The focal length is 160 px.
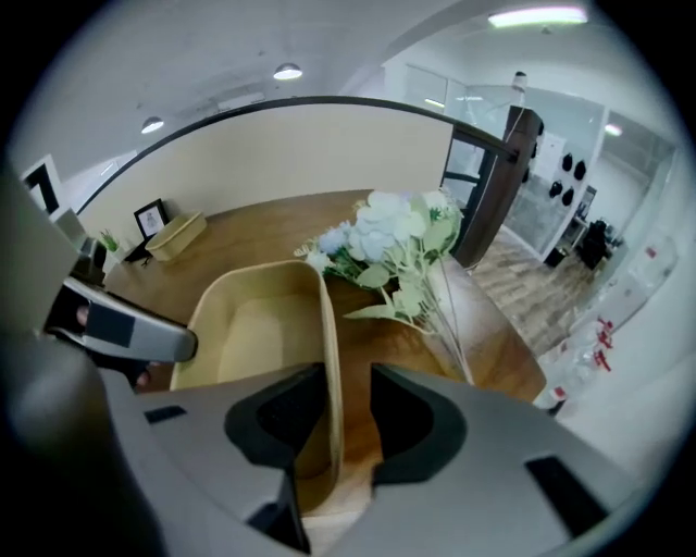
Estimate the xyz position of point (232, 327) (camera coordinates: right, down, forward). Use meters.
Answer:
(-0.110, 0.042, 0.131)

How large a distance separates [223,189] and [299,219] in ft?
0.926

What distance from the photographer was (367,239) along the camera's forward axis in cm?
15.0

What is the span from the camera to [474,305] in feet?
0.599

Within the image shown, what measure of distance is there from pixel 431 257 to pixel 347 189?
418 mm

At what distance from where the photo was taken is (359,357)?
5.73 inches

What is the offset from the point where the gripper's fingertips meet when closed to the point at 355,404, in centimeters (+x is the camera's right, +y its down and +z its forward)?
(1.1, 4.8, 1.2)

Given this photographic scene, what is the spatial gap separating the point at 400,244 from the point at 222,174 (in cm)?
51.1

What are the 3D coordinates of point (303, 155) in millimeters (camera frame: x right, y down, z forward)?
(-126, -344, 369)

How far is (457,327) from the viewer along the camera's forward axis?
0.161 metres

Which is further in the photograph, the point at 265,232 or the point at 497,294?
the point at 497,294

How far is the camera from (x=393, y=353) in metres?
0.148

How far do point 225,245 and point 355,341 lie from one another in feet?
1.018

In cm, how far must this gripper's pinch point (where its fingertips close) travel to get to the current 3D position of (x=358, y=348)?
4.8

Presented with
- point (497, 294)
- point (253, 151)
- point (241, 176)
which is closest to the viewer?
point (253, 151)

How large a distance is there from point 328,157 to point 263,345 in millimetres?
481

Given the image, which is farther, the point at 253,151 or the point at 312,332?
the point at 253,151

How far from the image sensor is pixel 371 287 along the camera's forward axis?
7.30 inches

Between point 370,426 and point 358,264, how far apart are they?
16.2cm

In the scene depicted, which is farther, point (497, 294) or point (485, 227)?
point (497, 294)

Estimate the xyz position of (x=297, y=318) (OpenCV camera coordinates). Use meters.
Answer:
(-0.046, 0.031, 0.138)

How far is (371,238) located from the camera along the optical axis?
0.489 ft

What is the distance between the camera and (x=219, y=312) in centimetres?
12.5

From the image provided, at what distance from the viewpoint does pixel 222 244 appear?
280 mm

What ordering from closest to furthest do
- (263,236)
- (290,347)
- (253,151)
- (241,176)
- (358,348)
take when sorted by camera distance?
(290,347), (358,348), (263,236), (253,151), (241,176)

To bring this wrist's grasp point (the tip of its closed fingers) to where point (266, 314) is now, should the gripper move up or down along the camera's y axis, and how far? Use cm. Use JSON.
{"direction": "up", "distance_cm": 2.3}

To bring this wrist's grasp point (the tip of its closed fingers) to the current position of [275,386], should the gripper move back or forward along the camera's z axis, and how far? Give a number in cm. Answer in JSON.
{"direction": "back", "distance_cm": 4.4}
